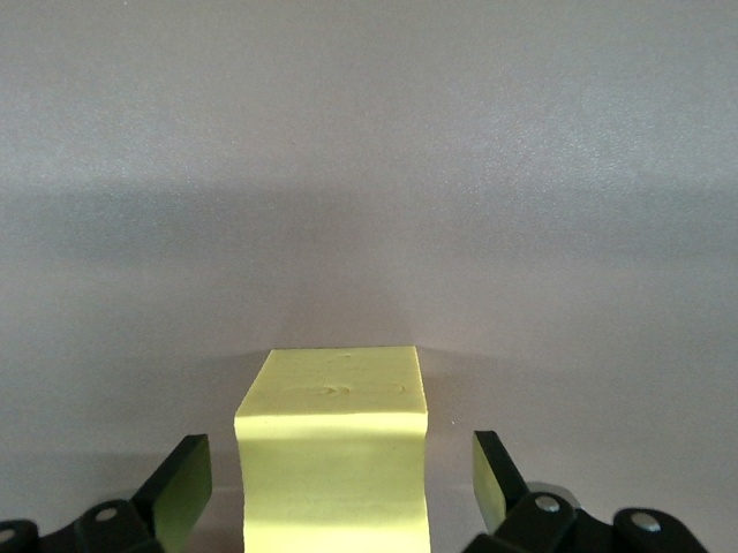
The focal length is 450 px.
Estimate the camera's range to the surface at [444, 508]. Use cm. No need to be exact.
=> Maybe 21 cm.
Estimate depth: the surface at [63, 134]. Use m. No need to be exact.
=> Depth: 0.18 m.
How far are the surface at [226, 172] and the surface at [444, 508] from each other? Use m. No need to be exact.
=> Around 0.18 m, point to point.
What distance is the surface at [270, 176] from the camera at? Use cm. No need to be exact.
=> I'd estimate 18 cm.
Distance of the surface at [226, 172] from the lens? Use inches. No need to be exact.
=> The camera is 7 in from the surface at [226, 172].
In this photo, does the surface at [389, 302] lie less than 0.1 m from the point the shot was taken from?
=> No.
